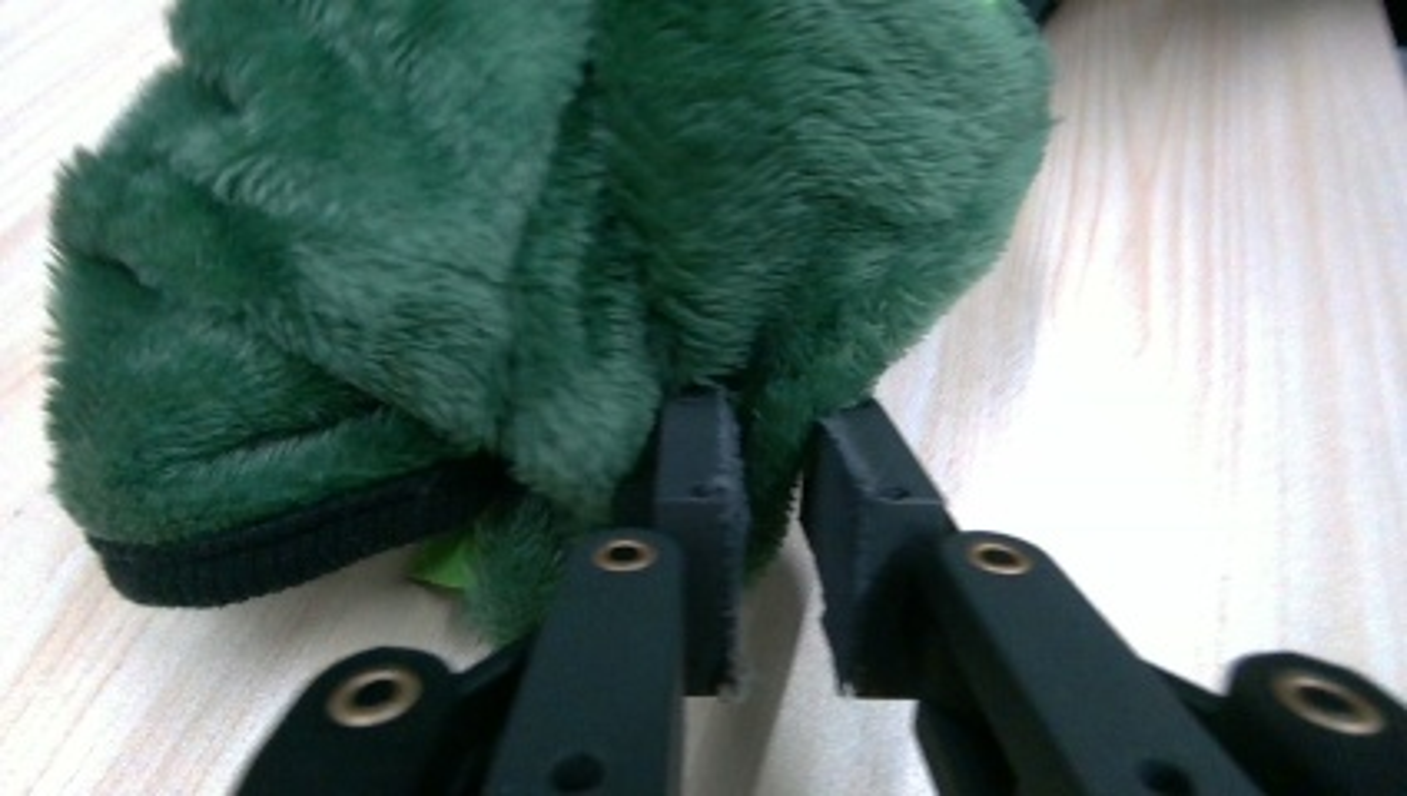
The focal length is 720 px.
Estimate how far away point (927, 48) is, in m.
0.094
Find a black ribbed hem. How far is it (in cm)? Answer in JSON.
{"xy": [280, 538], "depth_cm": 8.1}
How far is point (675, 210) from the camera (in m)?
0.081
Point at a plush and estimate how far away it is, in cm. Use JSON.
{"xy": [499, 213], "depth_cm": 8.2}
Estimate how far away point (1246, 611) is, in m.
0.114
